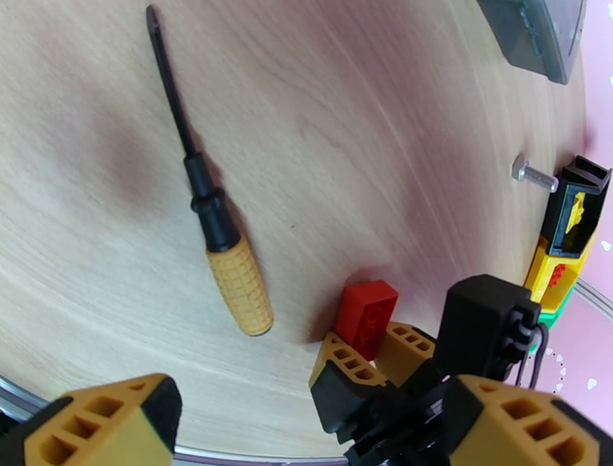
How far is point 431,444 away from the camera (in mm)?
142

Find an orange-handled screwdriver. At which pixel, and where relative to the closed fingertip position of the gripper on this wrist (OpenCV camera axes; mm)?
(230,260), offset (-36, -39, 47)

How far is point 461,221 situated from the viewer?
249 mm

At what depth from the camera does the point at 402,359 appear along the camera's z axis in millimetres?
207

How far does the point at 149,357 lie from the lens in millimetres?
159

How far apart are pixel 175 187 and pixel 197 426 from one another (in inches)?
7.45

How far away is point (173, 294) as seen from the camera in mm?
150

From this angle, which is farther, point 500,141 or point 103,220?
point 500,141

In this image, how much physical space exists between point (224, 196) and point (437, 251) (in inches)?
7.26

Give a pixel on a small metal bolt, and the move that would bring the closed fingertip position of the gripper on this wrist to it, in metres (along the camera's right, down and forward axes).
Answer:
(534, 173), offset (0.215, -0.112, 0.155)

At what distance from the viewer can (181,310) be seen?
0.514ft

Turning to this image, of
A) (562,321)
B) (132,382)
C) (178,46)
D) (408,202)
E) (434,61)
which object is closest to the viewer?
(132,382)

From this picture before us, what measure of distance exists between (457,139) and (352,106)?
98mm

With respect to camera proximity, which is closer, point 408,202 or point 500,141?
point 408,202

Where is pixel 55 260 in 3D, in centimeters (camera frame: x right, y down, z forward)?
(-11.5, 1.0, 11.0)

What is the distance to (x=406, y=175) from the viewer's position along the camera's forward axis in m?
0.191

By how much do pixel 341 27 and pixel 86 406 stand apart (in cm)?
17.7

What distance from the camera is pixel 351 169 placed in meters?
0.169

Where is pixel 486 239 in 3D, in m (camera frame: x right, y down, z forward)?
(0.182, 0.000, 0.291)
